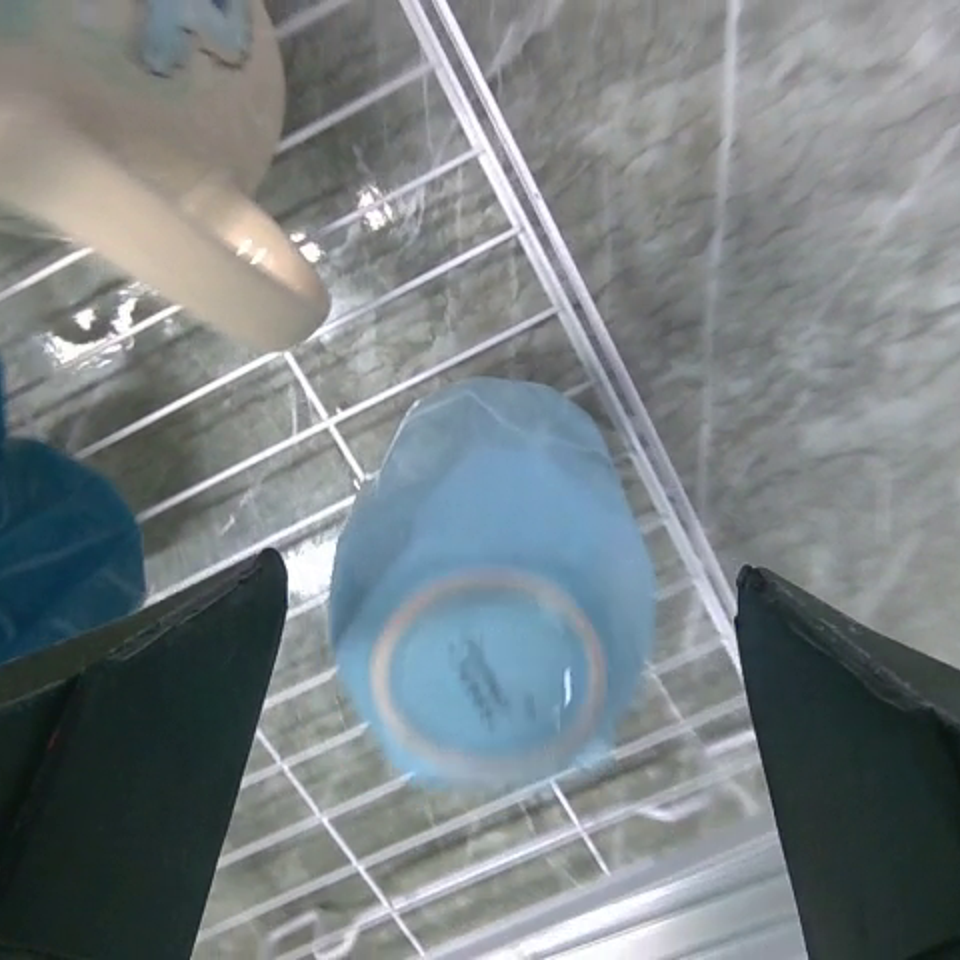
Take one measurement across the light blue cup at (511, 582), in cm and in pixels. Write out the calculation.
True size ≈ 6.9 cm
Edges: (333, 582), (653, 582)
Apparent size = 653 − 333 = 320 px
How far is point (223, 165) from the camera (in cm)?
19.5
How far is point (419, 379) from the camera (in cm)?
29.4
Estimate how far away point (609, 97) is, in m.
0.269
